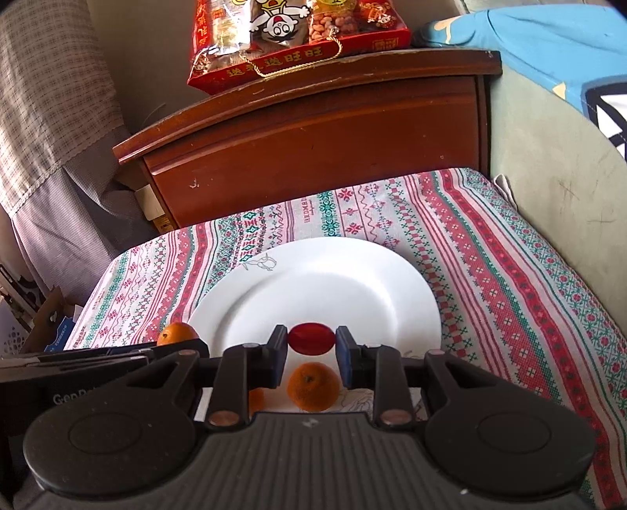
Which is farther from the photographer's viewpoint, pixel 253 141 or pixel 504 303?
pixel 253 141

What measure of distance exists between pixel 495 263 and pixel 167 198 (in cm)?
40.9

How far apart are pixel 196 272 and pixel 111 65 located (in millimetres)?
740

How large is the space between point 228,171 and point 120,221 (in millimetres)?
335

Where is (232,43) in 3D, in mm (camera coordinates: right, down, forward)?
(-134, -383, 389)

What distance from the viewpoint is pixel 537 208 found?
23.5 cm

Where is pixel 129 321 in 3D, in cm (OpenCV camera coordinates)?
(-21.4, 6.9, 29.4)

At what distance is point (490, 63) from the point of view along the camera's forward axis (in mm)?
221

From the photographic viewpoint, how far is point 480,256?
0.231 metres

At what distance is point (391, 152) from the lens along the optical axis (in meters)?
0.321

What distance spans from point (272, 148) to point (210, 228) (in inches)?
5.09

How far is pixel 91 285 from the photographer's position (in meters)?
0.524

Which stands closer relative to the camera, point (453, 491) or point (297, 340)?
point (453, 491)

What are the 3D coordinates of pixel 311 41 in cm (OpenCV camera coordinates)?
(0.3, -37.0, 38.5)

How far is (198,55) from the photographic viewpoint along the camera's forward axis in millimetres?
411

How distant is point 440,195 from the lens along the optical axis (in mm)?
313

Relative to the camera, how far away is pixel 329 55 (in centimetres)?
40.5

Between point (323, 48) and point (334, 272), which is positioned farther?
point (323, 48)

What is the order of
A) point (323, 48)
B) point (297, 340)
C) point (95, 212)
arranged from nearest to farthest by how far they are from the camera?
point (297, 340), point (323, 48), point (95, 212)

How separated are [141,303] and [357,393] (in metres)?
0.279

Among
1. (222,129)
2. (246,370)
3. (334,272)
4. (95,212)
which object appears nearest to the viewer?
(246,370)

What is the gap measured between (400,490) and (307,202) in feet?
1.087

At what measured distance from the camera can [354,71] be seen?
0.249 metres
